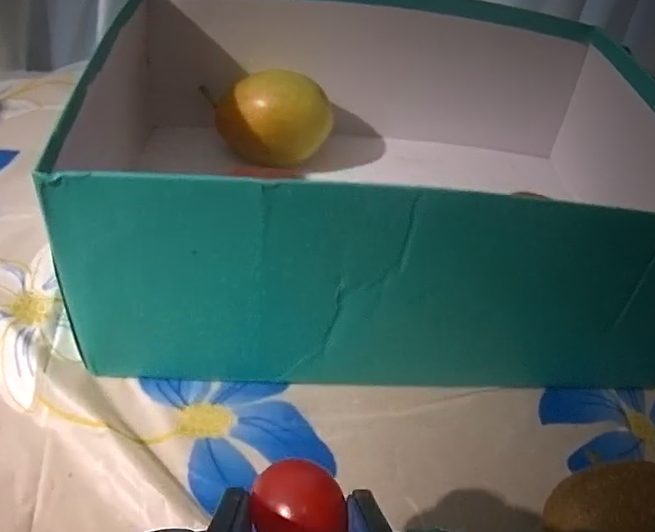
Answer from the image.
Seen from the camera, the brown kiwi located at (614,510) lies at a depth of 207 mm.
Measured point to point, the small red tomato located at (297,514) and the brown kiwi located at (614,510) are 147 mm apart.
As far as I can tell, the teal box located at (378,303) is 236 mm from the camera.
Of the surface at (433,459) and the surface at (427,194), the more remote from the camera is the surface at (433,459).
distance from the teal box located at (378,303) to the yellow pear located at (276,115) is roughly 156 mm
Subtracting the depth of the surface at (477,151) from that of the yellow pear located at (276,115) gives -79 mm.
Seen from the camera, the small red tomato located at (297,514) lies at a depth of 124 mm.
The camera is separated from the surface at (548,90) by 396 mm.
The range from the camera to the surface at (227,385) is 267 mm.
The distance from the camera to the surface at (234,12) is 354 mm.
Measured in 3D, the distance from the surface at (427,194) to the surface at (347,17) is 206 mm.
